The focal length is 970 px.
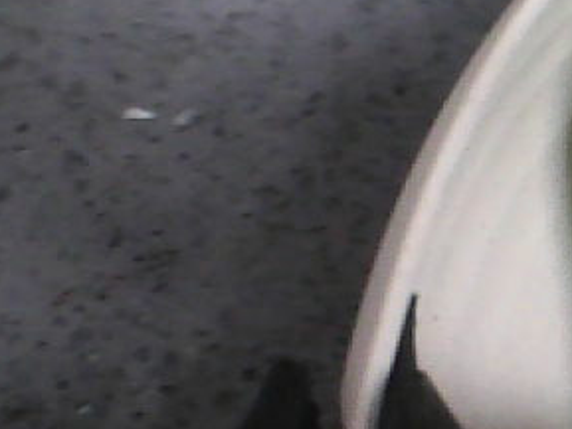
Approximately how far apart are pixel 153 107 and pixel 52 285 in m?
0.04

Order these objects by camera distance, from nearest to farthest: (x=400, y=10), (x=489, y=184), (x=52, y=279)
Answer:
1. (x=489, y=184)
2. (x=52, y=279)
3. (x=400, y=10)

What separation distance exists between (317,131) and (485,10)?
4.6 centimetres

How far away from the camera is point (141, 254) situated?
17.6 centimetres

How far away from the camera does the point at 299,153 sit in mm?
185

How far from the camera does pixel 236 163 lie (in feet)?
0.60

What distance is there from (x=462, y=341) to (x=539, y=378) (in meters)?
0.02

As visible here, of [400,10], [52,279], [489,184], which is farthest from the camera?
[400,10]

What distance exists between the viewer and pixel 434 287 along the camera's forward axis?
140 millimetres

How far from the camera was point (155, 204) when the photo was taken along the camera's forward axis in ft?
0.58

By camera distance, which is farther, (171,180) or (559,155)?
(171,180)

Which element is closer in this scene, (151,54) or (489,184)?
(489,184)

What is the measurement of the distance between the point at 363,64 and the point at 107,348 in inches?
2.86

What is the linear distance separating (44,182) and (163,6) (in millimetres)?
39

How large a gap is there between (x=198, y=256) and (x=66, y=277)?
0.02 meters

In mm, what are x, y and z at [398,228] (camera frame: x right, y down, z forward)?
(14, 2, 116)

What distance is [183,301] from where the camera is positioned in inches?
6.96

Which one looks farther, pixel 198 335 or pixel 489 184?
pixel 198 335

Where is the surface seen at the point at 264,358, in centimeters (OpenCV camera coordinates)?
(-0.4, 2.7, 17.9)

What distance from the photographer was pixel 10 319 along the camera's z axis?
0.17 meters

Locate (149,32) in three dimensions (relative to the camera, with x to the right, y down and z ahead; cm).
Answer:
(-2.5, -3.3, 18.0)

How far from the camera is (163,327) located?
17.5 centimetres

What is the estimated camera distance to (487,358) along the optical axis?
14.8 cm
